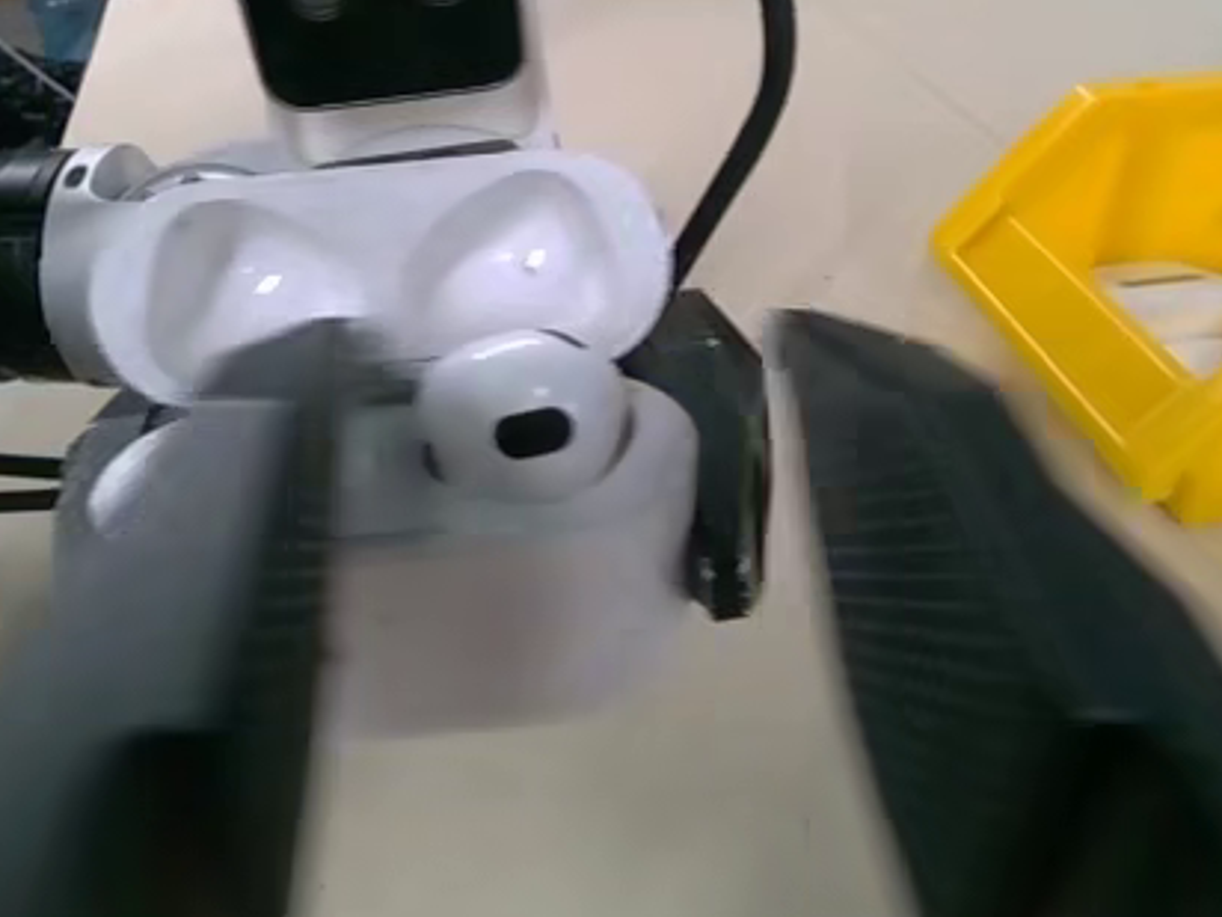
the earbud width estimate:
2 centimetres.
